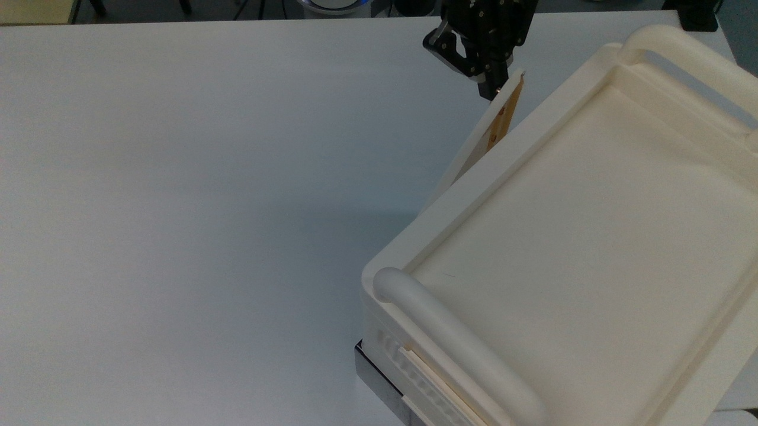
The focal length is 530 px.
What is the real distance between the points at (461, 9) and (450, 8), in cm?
1.0
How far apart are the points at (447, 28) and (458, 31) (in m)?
0.020
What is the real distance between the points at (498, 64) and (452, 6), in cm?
9.4
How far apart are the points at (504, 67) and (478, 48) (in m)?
0.046
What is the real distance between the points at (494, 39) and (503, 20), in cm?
2.5
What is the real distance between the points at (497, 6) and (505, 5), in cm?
0.8
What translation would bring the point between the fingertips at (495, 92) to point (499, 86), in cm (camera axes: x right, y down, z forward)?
0.4, -0.7, -0.2
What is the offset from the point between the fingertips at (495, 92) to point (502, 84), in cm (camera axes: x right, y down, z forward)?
0.6, -0.6, -0.9
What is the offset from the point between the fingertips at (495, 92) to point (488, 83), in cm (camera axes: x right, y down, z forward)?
-1.2, -0.5, -2.1
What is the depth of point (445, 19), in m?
0.508
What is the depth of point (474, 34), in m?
0.518
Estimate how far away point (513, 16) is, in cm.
54.6
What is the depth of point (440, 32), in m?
0.506
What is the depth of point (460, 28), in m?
0.508
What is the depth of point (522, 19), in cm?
53.7
